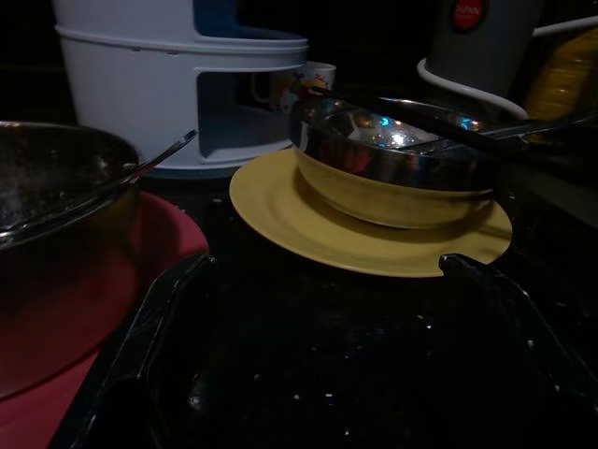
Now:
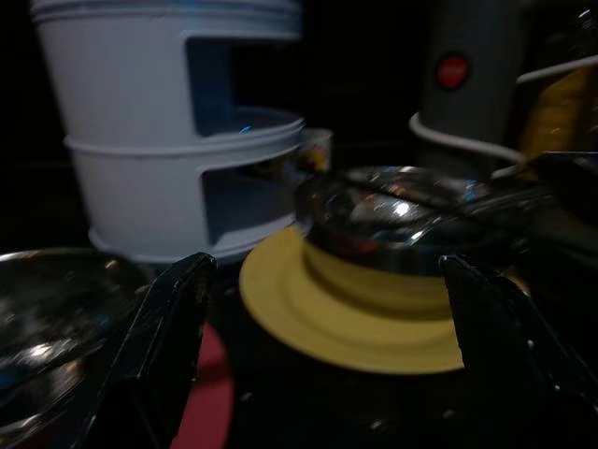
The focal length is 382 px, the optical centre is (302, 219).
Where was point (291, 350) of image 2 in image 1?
[273, 252]
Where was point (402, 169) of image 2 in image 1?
[404, 100]
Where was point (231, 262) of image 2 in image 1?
[221, 176]
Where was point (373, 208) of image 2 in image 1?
[371, 136]
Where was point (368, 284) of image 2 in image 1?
[357, 195]
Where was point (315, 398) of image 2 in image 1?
[293, 292]
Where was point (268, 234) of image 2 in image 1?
[261, 153]
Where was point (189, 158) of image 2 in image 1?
[186, 56]
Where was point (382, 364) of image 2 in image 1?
[362, 268]
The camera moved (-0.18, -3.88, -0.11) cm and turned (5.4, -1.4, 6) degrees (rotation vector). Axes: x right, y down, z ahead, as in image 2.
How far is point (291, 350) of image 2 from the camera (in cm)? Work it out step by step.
In image 1: (273, 252)
Lens distortion: small
Without the rotation = (273, 252) rotated by (-5.4, 1.4, -6) degrees = (288, 291)
Parallax in y = 291 - 350 = -59 px
Pixels from centre = 291 - 219 = 72 px
Depth = (focal length * move down - pixels from centre * move ahead) / parallax = (382 * (-3.88) - 72 * (-0.11)) / (-59) = (-1482.16 - (-7.92)) / (-59) = -1474.24 / (-59) = 25.0 cm
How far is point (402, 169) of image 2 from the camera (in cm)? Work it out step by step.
In image 1: (404, 100)
Lens distortion: small
Without the rotation = (404, 100) rotated by (-5.4, 1.4, -6) degrees = (400, 128)
Parallax in y = 128 - 169 = -41 px
Pixels from centre = 128 - 219 = -91 px
Depth = (focal length * move down - pixels from centre * move ahead) / parallax = (382 * (-3.88) - (-91) * (-0.11)) / (-41) = (-1482.16 - 10.01) / (-41) = -1492.17 / (-41) = 36.4 cm
